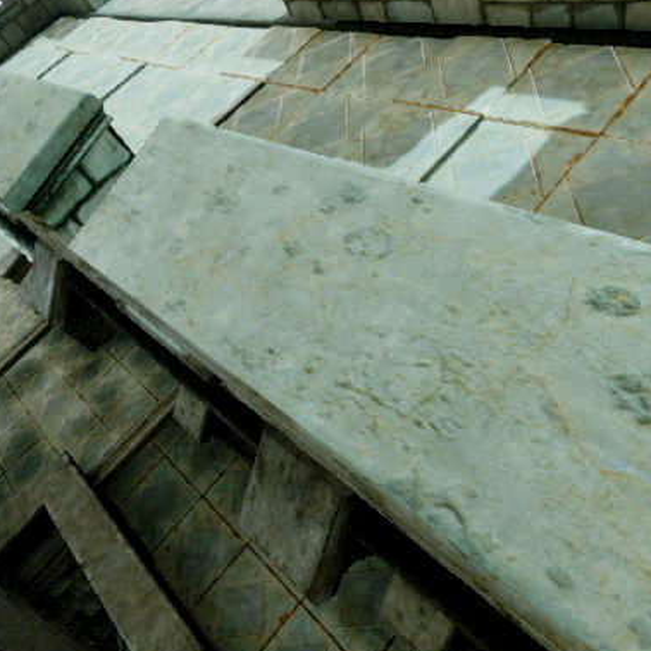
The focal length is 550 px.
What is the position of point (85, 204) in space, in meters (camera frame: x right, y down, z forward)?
(-1.17, -0.58, 2.91)

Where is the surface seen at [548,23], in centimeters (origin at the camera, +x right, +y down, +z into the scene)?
(161, -214, 400)

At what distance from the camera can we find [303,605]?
7022mm

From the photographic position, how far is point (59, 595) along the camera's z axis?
9.55 meters

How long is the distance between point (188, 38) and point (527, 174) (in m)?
5.63

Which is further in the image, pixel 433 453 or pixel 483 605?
pixel 483 605

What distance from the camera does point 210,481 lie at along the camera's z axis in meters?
9.00

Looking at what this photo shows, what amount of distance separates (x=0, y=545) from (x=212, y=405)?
8230mm

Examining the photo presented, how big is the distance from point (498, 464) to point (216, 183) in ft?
4.12

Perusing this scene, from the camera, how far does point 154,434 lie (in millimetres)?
10216

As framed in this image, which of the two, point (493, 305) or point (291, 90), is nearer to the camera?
point (493, 305)

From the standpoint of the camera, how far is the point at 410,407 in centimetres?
101

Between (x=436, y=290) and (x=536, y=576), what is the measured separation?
57 cm

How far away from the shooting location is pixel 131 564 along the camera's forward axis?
781cm

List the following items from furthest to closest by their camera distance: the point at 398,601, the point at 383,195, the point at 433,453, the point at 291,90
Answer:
the point at 291,90 > the point at 398,601 > the point at 383,195 > the point at 433,453

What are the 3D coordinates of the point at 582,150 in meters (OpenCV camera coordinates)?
(1.52, -1.01, 3.20)

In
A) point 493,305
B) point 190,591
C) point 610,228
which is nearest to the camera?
point 493,305

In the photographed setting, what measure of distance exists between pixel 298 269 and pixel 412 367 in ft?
1.46

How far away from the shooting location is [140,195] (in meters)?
1.98

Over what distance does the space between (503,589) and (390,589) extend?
373 cm

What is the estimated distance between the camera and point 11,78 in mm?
3476

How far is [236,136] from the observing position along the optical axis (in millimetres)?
1821
